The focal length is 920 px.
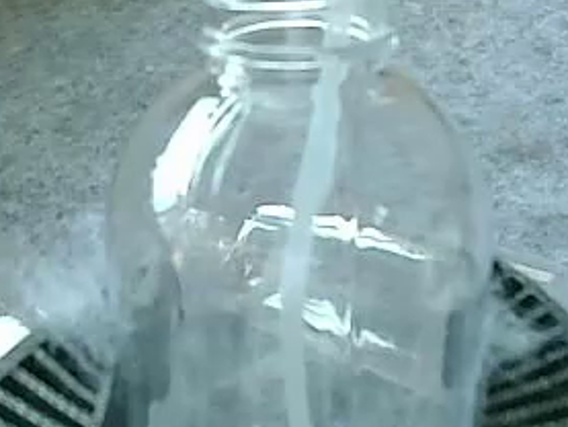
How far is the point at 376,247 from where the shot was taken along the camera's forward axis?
0.104 metres

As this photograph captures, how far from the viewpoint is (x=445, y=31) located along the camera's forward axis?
380 millimetres

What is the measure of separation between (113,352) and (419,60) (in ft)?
0.898

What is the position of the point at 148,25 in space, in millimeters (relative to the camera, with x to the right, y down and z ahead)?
(-60, -84, 404)

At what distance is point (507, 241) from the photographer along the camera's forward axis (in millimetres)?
287

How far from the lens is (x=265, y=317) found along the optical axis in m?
0.104

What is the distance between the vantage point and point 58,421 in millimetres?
101

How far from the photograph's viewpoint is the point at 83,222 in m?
0.308

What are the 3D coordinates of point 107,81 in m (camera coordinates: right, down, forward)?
(-0.073, -0.054, 0.374)

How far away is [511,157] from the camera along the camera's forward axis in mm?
317

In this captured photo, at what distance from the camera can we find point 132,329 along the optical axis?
0.112 meters

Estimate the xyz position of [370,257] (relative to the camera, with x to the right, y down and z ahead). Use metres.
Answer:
(0.009, 0.005, 0.104)

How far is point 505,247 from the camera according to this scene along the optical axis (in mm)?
285

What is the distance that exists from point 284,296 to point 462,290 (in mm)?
20

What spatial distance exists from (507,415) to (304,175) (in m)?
0.032

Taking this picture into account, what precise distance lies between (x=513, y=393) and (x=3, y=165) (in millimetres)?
269
